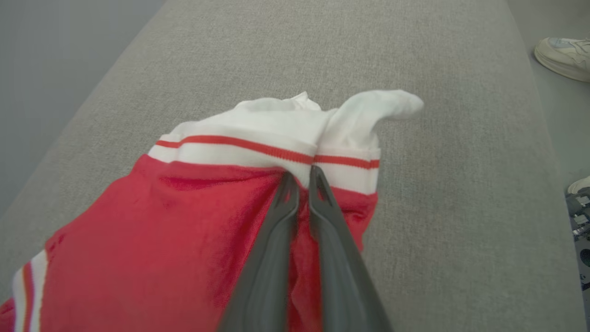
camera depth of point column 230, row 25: 27 centimetres
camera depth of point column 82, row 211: 17 centimetres
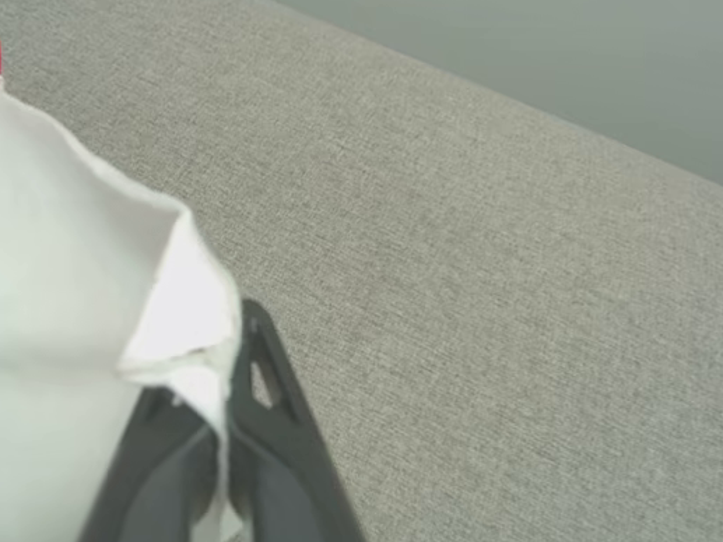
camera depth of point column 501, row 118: 36 centimetres
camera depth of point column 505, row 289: 29 centimetres
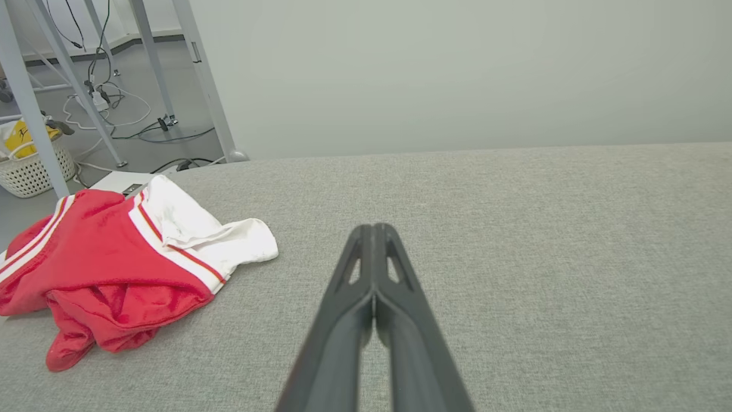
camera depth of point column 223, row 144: 74 centimetres
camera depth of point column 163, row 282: 27 centimetres
